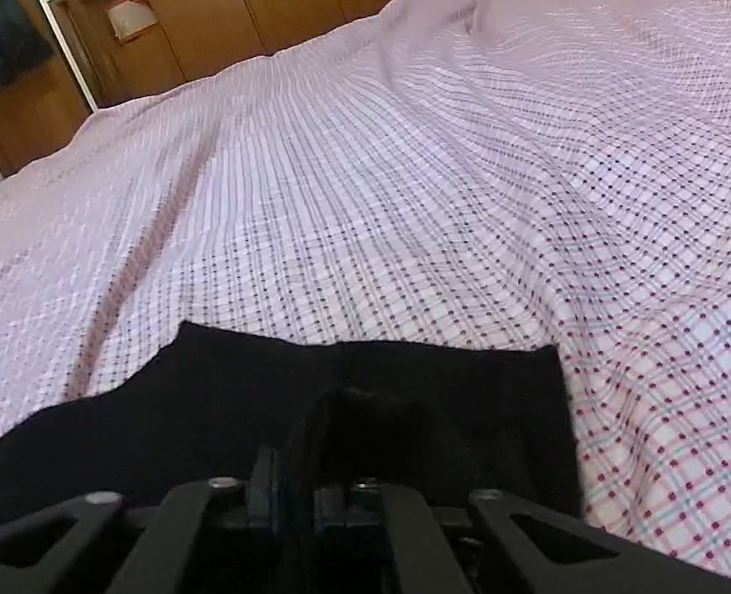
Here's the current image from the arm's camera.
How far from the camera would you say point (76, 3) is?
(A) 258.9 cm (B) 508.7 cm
A
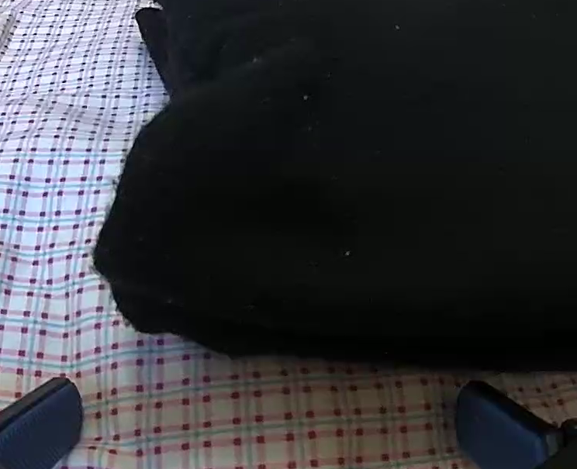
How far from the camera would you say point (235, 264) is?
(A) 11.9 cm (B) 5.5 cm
A
